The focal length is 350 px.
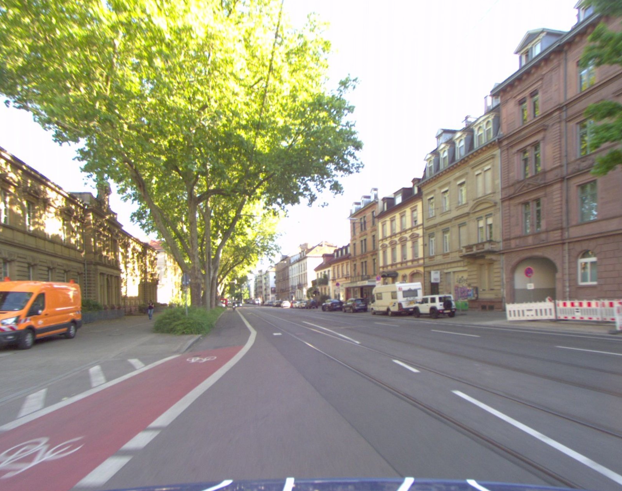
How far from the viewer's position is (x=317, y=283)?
72.4 metres

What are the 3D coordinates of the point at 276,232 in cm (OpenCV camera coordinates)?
(-563, -183, 5722)

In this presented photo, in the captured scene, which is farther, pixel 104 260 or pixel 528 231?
pixel 104 260

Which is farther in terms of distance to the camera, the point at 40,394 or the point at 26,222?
the point at 26,222

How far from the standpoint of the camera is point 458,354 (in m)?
9.70

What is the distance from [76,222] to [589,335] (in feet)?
115

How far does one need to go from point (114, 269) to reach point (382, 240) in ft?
105

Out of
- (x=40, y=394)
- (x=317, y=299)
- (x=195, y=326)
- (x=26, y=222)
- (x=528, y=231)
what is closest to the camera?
(x=40, y=394)

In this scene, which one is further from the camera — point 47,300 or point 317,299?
point 317,299

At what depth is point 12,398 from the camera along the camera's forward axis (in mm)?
5915

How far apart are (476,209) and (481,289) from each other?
6.46 m

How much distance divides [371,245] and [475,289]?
2244 cm

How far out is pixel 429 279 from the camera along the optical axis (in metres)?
36.8

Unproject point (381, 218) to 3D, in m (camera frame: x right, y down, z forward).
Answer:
(9.04, -3.28, 48.20)

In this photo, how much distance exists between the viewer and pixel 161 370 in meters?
8.41

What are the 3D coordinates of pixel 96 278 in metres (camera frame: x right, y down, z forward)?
(-19.57, 3.03, 30.94)

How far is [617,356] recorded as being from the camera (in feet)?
30.3

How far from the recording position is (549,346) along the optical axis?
1108 centimetres

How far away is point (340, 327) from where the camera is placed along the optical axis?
19.6 metres

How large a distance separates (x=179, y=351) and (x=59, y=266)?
66.9ft

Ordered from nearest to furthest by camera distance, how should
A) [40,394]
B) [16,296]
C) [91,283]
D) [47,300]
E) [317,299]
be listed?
[40,394] → [16,296] → [47,300] → [91,283] → [317,299]

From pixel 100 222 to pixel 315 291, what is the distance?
49.5m

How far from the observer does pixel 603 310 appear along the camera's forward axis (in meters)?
16.7
